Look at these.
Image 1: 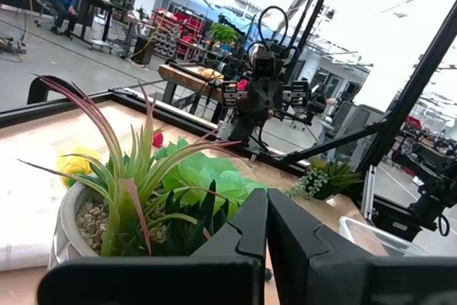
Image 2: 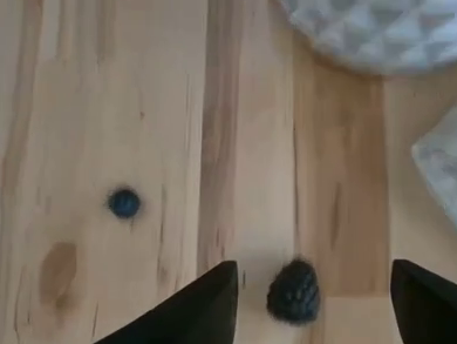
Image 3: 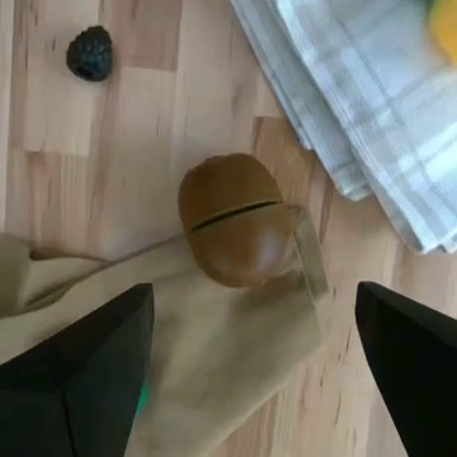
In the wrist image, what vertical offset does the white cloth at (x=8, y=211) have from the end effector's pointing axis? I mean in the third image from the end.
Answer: In the tool frame, the up-or-down offset from the tool line to the white cloth at (x=8, y=211) is 87 mm down.
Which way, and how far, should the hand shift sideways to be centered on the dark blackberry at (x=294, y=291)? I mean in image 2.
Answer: I need to move sideways to line up with the dark blackberry at (x=294, y=291), and the move is 6 mm to the left.
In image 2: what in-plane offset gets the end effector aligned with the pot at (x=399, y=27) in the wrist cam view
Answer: The horizontal and vertical correction to target the pot at (x=399, y=27) is 33 mm to the right and 70 mm up.
